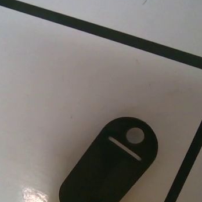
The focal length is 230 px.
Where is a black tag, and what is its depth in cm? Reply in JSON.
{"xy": [110, 168], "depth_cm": 9.1}
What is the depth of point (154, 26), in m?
0.08
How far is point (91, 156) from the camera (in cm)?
9.2
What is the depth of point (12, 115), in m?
0.10
